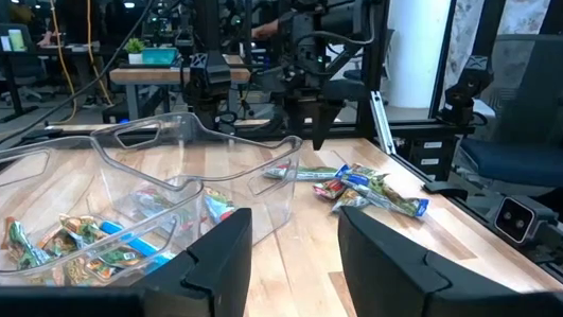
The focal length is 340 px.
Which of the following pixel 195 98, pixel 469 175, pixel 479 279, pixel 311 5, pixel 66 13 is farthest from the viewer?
pixel 66 13

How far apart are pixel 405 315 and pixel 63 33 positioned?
176.16 inches

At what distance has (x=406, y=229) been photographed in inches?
17.49

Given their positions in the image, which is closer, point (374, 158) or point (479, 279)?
point (479, 279)

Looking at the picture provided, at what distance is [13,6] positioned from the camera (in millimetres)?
3580

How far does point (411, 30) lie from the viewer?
138.19 inches

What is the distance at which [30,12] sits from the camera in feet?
11.814

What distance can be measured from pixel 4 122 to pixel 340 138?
404.4 centimetres

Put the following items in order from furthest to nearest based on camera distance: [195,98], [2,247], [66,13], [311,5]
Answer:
[66,13], [195,98], [311,5], [2,247]

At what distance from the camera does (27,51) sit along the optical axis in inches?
135.25

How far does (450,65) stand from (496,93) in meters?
1.263

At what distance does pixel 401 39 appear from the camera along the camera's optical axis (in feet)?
11.947

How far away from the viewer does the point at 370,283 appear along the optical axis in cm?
8.1

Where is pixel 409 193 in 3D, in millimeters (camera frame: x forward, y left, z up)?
(545, -201, -55)

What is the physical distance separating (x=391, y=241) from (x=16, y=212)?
1.782 feet

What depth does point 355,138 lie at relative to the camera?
0.813 metres

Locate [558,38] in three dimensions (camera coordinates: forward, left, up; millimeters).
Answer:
(1846, -1440, 624)

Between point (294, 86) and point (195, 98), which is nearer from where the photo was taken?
point (294, 86)

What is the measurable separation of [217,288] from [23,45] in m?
4.483

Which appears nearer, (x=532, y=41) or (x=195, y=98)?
(x=195, y=98)

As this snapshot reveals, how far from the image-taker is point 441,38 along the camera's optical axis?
3.267 m

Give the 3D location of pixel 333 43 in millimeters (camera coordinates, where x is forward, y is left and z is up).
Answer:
(511, -76, 168)

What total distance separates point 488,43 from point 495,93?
4.482 ft
